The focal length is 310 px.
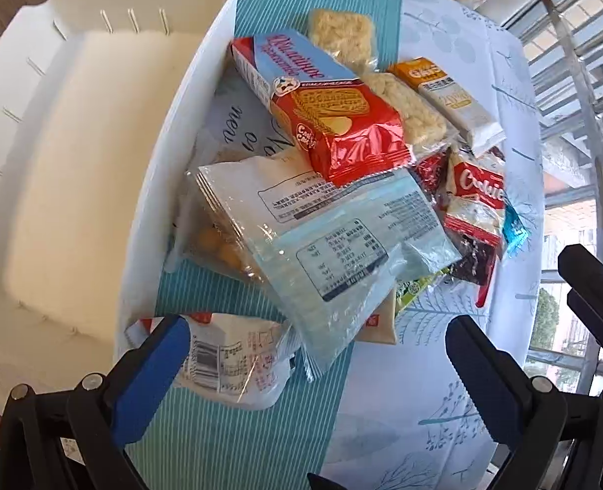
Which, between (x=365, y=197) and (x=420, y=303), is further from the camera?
(x=420, y=303)

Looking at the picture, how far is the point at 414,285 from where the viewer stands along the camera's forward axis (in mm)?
239

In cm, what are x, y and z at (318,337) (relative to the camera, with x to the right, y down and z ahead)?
(0.9, 4.9, 15.7)

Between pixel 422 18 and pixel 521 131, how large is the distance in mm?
190

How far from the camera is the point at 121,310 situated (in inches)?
5.73

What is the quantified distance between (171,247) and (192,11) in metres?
0.21

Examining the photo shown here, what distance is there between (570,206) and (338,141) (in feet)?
1.38

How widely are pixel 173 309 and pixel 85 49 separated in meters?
0.30

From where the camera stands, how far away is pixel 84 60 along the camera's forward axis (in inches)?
8.70

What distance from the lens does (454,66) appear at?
0.28 m

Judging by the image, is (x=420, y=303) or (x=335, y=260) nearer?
(x=335, y=260)

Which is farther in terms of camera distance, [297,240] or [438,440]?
[438,440]

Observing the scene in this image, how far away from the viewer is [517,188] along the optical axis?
0.924ft

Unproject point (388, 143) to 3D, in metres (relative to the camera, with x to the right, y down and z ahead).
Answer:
(0.051, -0.059, 0.168)

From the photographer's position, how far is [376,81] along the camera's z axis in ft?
0.74

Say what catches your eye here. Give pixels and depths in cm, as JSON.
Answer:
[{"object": "crinkled white foil pouch", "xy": [232, 362], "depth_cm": 16.8}, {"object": "glossy pale-blue plastic bag", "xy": [317, 232], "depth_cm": 16.2}, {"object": "shiny red-and-blue biscuit pack", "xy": [322, 103], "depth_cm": 16.6}]

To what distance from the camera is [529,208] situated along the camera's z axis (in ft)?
0.93

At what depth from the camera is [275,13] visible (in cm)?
25.4
